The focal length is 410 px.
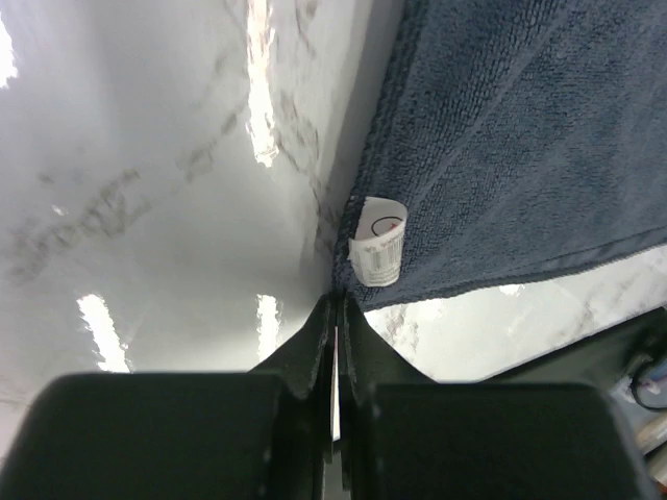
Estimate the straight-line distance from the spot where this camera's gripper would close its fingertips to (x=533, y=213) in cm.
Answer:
9.1

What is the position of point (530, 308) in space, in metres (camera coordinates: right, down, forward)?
(0.109, 0.033, 0.231)

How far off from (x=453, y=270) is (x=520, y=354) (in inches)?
5.20

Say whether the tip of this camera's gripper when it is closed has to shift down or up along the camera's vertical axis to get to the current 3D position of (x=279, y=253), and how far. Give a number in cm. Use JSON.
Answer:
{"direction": "up", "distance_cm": 1.8}

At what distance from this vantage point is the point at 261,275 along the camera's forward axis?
130 millimetres

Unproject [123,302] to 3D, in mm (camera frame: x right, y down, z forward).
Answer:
(-60, 14, 113)

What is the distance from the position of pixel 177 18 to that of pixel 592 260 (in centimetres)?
22.5

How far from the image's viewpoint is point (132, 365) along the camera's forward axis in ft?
0.42

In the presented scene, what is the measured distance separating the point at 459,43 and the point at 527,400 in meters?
0.10

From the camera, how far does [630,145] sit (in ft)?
0.56

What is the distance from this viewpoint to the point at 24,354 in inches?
4.28

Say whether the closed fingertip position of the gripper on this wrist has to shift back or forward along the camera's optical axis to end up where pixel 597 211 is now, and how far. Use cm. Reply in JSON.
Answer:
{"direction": "forward", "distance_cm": 4.1}

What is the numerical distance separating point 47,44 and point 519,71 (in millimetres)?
120

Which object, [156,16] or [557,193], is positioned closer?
[156,16]

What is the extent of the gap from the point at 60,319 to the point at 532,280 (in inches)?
7.78

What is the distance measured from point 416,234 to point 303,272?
42mm

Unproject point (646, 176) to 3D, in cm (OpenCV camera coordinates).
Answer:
(14.5, -3.6, 19.1)

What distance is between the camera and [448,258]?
161 mm

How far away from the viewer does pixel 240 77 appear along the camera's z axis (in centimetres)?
9.3

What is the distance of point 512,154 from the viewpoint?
14.3 centimetres

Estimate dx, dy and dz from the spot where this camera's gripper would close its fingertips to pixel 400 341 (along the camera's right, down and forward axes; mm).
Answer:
(30, 23, 40)

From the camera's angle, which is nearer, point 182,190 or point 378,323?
point 182,190

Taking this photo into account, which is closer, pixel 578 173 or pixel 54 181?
pixel 54 181

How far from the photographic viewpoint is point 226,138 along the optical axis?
0.327 feet

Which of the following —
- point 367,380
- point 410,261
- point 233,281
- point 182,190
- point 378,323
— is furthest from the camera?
point 378,323

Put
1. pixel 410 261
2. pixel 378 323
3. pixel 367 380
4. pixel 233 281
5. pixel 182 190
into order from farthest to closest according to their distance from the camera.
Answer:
pixel 378 323, pixel 410 261, pixel 233 281, pixel 182 190, pixel 367 380

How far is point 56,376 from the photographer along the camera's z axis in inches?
4.62
